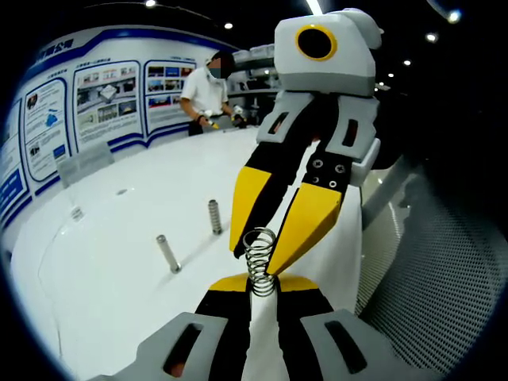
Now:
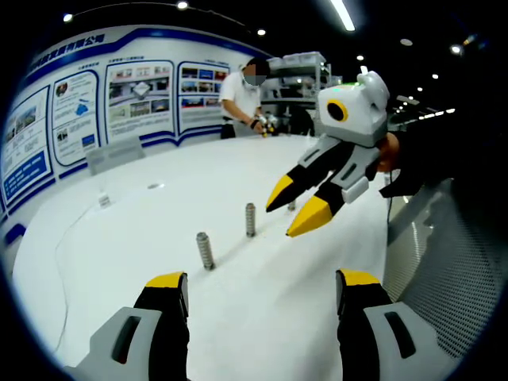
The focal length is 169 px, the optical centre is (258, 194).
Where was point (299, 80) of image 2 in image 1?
[267, 71]
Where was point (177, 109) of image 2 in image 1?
[144, 110]
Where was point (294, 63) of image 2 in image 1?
[261, 54]
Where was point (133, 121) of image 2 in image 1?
[102, 127]
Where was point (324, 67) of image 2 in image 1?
hidden
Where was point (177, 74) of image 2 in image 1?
[143, 73]
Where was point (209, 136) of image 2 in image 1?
[177, 134]
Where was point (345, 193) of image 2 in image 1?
moved
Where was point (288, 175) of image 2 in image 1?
moved
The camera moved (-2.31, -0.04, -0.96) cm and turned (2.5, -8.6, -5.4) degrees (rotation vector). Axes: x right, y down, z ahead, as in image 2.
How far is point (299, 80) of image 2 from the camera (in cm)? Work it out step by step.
Same point in image 1: (267, 71)
Lens distortion: too large to triangulate
Depth: about 268.0 cm
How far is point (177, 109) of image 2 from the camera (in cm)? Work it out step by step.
Same point in image 1: (144, 110)
Lens distortion: too large to triangulate
Depth: about 194.6 cm
